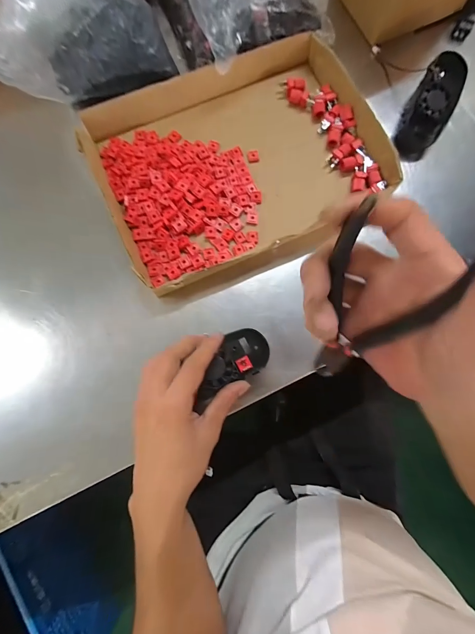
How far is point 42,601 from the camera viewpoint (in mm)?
759

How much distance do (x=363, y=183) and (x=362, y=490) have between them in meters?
0.440

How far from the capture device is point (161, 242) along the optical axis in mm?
332

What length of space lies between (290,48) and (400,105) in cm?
16.0

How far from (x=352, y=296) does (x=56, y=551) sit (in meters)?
1.093

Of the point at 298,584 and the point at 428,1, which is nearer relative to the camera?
the point at 298,584

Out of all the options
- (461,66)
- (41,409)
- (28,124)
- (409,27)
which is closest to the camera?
(461,66)

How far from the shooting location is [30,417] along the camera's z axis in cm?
60.1

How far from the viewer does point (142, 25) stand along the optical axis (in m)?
0.343

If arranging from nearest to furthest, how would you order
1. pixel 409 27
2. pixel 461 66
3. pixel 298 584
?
pixel 298 584 < pixel 461 66 < pixel 409 27

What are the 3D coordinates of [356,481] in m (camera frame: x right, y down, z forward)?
(0.186, 0.257, 0.452)

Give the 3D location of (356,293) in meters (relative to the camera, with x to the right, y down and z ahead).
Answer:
(0.077, -0.015, 0.187)

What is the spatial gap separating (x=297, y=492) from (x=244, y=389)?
0.248 m

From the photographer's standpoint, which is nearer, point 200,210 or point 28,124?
point 200,210

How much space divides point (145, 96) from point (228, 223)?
0.186 m

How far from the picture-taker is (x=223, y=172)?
35.0 cm

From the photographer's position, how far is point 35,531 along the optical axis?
79.4cm

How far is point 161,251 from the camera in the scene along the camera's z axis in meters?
0.334

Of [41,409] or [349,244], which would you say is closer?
[349,244]

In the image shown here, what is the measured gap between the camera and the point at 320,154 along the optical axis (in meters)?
0.363

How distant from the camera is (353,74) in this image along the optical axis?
1.426ft

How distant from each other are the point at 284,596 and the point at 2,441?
1.842 feet

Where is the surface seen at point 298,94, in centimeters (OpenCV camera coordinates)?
(7.7, -28.0, 36.5)
